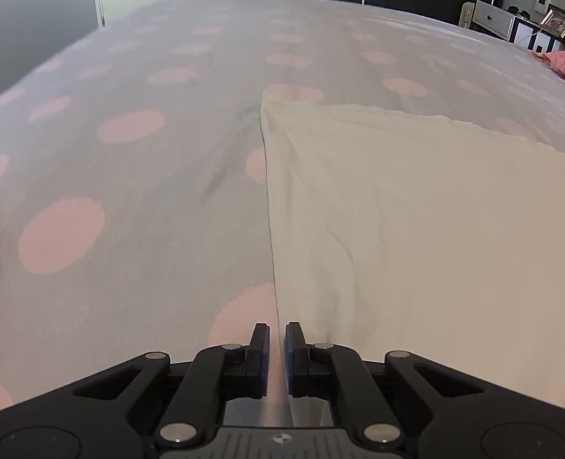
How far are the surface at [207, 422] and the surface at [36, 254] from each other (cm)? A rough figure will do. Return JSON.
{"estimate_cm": 21}
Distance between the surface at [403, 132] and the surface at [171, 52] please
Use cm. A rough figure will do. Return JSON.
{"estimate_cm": 40}
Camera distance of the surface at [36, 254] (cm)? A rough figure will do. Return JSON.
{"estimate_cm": 20}
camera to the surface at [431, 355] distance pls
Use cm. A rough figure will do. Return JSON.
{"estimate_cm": 16}
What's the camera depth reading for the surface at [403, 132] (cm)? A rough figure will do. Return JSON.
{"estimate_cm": 33}
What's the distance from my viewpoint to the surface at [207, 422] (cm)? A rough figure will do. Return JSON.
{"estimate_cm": 6}
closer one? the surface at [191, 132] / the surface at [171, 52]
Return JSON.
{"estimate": "surface at [191, 132]"}
